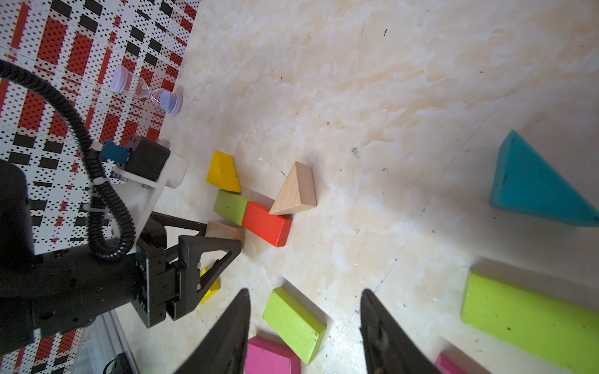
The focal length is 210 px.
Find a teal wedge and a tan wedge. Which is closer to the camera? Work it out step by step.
Teal wedge: at (535, 191), depth ≈ 11.1 cm
Tan wedge: at (296, 191), depth ≈ 19.6 cm
Depths: 11.1 < 19.6
Closer to the camera: teal wedge
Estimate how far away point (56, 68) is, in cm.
37.5
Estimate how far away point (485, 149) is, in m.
0.149
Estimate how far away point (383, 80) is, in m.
0.197
